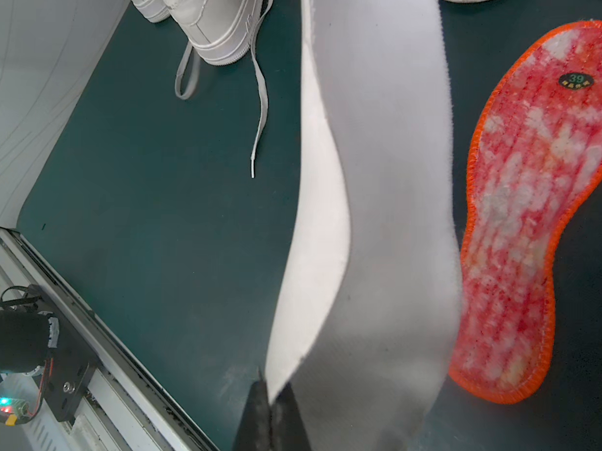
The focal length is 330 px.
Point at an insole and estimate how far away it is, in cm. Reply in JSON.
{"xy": [555, 120], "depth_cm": 21.3}
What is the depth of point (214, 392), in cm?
28.2
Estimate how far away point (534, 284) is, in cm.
19.2
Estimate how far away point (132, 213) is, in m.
0.42
